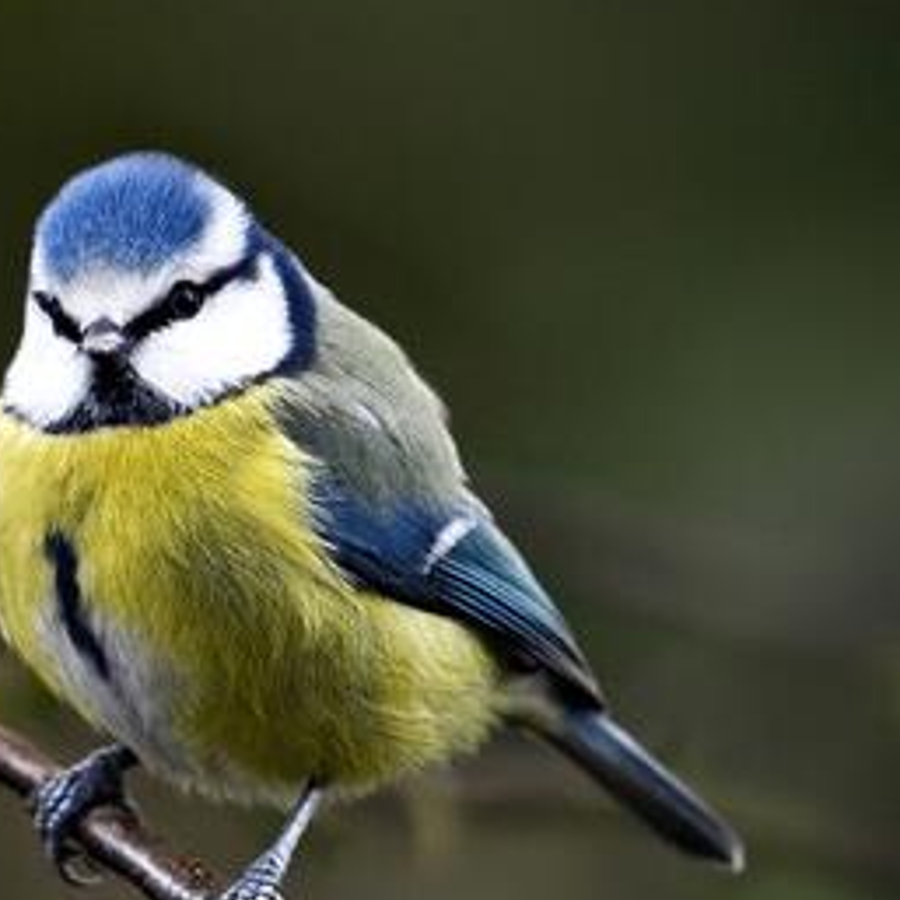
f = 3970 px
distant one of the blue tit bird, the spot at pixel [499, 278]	The spot at pixel [499, 278]
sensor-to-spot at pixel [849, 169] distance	18.7 inches
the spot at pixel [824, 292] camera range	19.2 inches
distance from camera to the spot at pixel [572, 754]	16.9 inches
